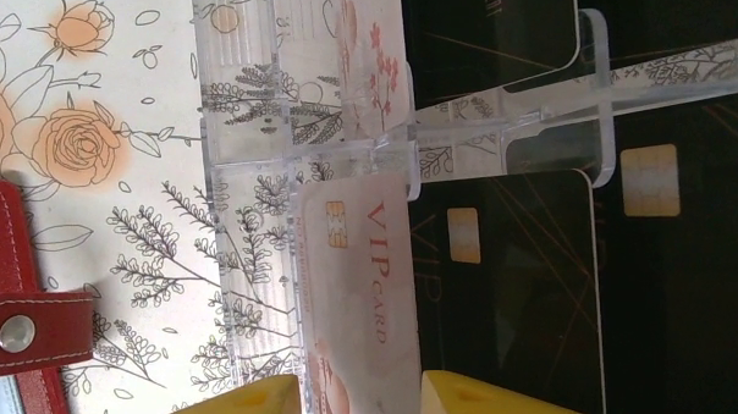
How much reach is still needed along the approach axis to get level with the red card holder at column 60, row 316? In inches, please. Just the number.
1.7
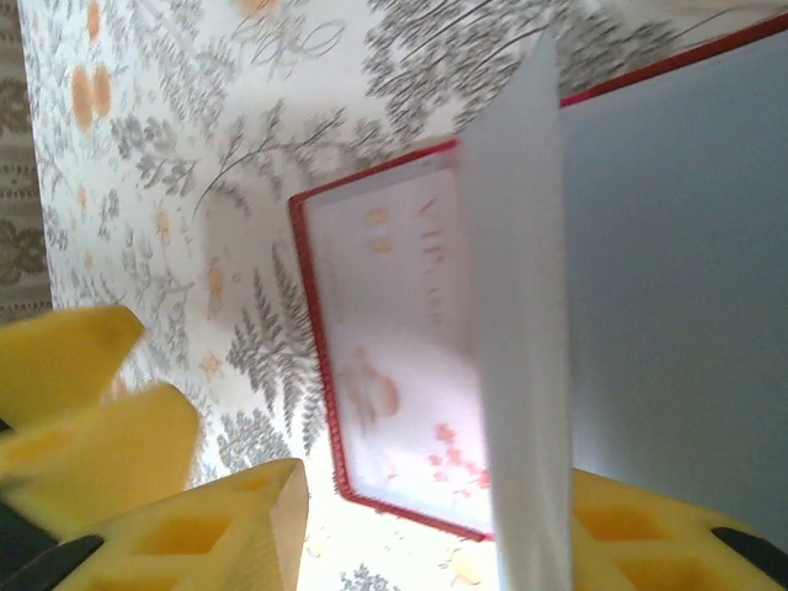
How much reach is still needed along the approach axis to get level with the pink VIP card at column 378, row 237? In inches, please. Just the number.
2.3
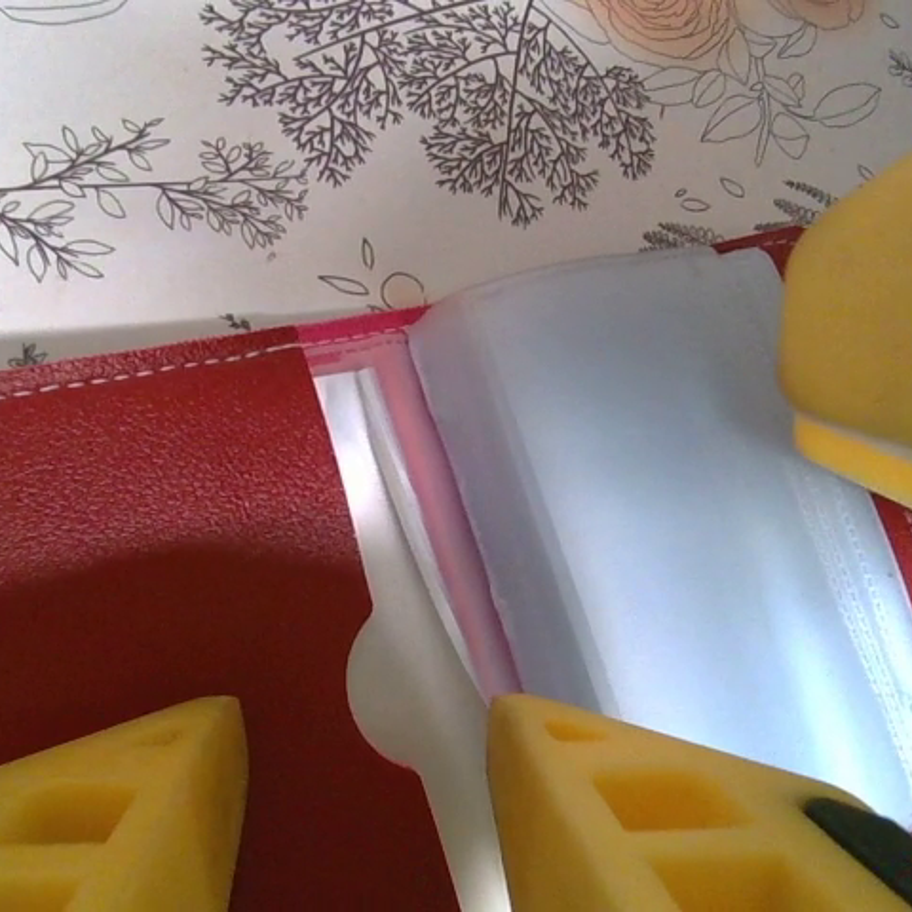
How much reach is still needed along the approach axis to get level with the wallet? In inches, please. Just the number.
0.3
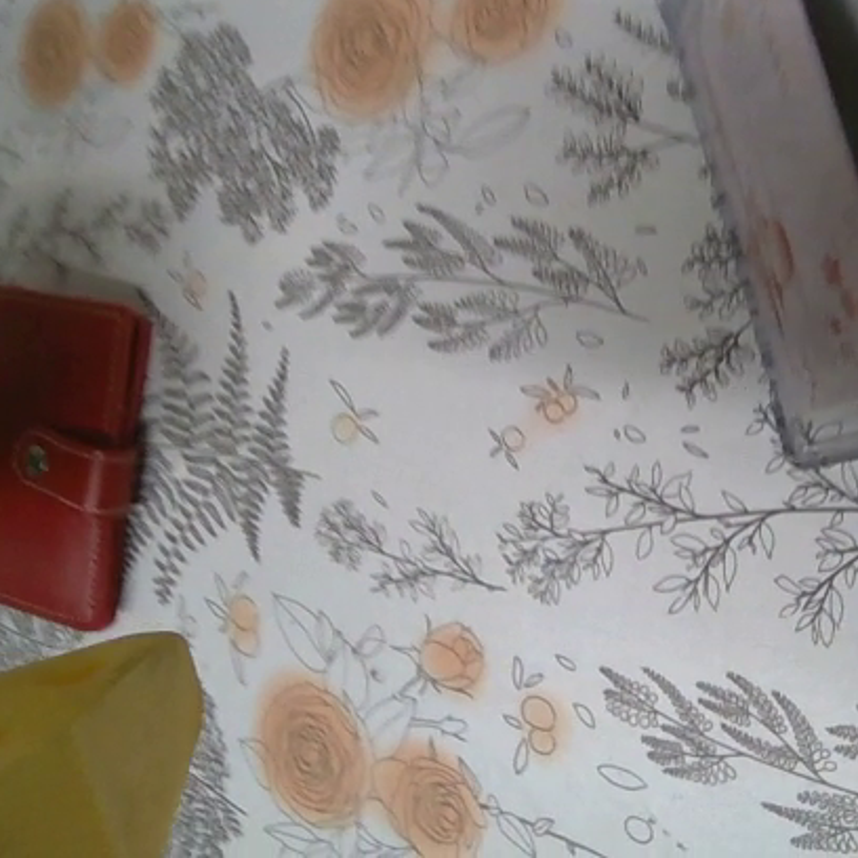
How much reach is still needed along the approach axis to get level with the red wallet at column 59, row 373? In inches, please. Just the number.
6.4
